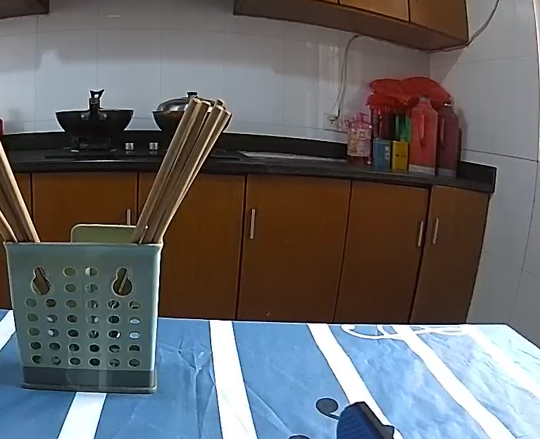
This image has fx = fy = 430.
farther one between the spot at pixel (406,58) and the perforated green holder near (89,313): spot at pixel (406,58)
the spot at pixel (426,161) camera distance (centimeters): 197.3
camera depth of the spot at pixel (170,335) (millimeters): 490
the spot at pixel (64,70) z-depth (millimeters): 1824
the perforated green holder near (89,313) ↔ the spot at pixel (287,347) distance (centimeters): 25.0
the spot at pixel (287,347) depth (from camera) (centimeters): 50.1
